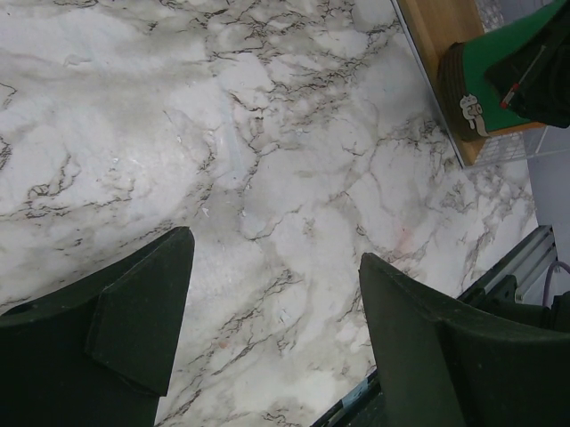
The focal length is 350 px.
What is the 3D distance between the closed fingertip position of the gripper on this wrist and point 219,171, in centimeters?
9.7

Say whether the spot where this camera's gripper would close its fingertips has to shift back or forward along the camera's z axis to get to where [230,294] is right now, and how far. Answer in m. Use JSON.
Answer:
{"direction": "forward", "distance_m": 0.074}

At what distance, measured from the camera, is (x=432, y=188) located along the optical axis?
394 mm

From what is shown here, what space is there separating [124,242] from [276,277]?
4.12 inches

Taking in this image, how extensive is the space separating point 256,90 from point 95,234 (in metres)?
0.143

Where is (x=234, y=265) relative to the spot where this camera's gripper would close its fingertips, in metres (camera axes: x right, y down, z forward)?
(-0.028, 0.012, 0.077)

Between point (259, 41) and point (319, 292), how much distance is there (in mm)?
193

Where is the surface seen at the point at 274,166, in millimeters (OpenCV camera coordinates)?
(-9, -37, 253)

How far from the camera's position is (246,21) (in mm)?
245

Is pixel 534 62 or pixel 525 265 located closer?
pixel 534 62

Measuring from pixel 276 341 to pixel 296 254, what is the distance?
0.205ft

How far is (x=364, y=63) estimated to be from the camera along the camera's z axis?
0.329 meters

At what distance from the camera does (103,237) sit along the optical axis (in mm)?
179

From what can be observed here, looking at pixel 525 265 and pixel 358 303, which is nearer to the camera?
pixel 358 303

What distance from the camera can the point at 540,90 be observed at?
261 mm

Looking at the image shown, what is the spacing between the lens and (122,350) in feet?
0.281

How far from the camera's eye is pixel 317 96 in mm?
286

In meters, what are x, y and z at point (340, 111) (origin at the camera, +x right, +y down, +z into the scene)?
(0.046, -0.092, 0.303)

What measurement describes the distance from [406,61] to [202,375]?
1.190 ft

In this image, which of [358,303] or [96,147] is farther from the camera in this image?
[358,303]

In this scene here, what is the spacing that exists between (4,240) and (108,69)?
0.328 ft

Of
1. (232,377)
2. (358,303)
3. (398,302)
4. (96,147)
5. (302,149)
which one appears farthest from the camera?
(358,303)

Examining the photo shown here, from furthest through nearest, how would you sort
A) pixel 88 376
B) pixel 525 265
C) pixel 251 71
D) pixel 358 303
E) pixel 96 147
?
pixel 525 265 > pixel 358 303 > pixel 251 71 > pixel 96 147 > pixel 88 376

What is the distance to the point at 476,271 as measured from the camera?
17.80 inches

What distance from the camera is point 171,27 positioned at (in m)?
0.210

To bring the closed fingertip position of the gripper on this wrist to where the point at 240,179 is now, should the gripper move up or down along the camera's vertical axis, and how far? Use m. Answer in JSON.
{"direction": "up", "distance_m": 0.045}

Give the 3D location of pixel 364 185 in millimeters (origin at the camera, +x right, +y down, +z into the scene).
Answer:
(70, -29, 317)
